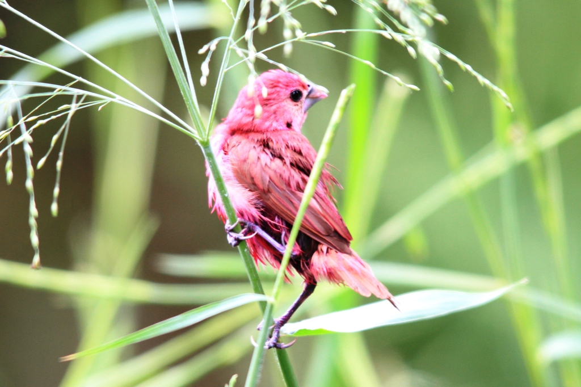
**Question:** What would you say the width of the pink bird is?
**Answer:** 4.8 cm

